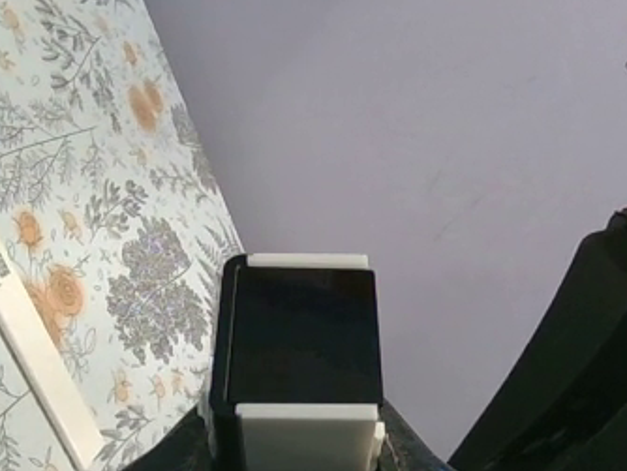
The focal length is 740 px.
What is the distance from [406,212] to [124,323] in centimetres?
37.1

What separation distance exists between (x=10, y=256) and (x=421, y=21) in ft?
1.556

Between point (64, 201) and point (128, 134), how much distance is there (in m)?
0.135

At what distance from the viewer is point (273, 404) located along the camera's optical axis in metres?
0.092

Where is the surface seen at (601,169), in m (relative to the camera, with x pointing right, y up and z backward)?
(0.275, 0.061, -0.715)

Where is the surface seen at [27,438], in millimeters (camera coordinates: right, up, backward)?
(-133, -94, -332)

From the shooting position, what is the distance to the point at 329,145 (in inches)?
29.53

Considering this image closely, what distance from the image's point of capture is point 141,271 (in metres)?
0.508

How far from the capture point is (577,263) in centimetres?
17.9

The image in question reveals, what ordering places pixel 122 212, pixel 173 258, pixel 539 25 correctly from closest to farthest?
1. pixel 122 212
2. pixel 173 258
3. pixel 539 25

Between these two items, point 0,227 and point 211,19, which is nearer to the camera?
point 0,227

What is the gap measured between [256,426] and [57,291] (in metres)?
0.334

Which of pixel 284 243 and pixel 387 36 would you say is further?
pixel 284 243

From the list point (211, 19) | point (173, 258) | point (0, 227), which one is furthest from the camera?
point (211, 19)

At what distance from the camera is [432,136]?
73.3 cm

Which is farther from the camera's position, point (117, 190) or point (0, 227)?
point (117, 190)

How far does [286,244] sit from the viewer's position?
0.777 m

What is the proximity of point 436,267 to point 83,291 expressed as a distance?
423mm

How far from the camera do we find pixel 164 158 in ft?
2.037

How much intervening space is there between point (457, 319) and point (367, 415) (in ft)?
2.274

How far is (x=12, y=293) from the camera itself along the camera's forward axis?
1.162 feet

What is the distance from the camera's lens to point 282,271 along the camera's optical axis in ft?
0.354

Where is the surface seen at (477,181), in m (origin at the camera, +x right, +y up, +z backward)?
(0.161, 0.052, -0.735)
